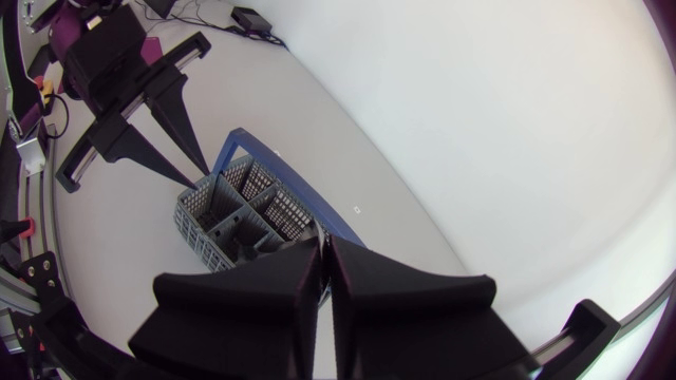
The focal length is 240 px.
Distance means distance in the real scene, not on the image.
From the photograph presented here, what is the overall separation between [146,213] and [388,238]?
532 mm

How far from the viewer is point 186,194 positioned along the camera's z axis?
0.869 ft

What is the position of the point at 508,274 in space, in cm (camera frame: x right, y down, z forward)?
(59.9, 32.4, 58.4)

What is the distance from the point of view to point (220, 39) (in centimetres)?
74.3

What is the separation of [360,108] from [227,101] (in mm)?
454

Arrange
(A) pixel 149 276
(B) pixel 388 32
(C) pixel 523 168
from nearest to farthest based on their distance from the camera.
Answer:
(A) pixel 149 276, (C) pixel 523 168, (B) pixel 388 32

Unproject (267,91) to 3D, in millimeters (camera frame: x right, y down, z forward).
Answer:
(-185, -265, 685)

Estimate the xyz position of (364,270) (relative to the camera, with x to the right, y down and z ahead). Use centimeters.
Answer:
(1.0, 2.5, 6.1)

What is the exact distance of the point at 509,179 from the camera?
1.789ft

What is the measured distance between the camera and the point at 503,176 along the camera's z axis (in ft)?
1.828

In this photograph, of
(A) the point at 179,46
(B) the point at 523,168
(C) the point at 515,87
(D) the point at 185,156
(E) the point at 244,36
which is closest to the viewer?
(A) the point at 179,46

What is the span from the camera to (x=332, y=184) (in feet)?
1.930

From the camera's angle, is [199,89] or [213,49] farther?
[213,49]

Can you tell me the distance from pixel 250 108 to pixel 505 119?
0.699 meters

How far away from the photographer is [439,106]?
637 mm

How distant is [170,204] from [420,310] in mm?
427

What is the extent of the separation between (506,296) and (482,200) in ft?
1.263

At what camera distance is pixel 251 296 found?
0.125 feet

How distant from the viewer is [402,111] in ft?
2.357

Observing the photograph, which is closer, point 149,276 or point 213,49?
point 149,276

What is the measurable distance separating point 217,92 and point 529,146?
2.851ft

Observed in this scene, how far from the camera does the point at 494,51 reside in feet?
1.555
